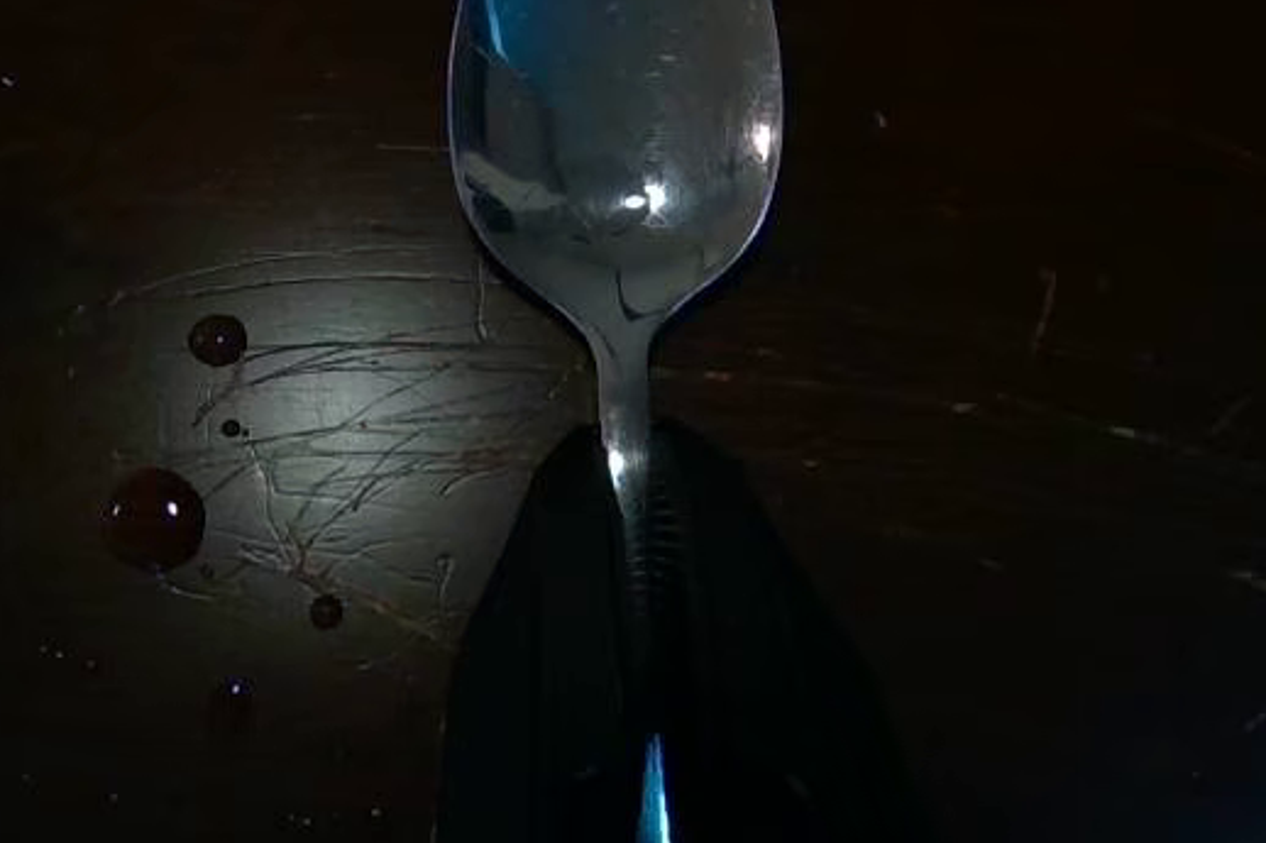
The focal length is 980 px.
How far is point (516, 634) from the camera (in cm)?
7.5
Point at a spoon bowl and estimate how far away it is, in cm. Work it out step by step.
Position in the image: (624, 52)
Opposite edges: (450, 163), (778, 163)
Span in pixels = 778 - 450 = 328 px
Physical span ≈ 3.6 cm
Depth = focal length * physical span / span in pixels = 980 * 3.6 / 328 = 10.8 cm
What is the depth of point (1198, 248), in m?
0.118
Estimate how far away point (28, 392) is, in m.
0.127
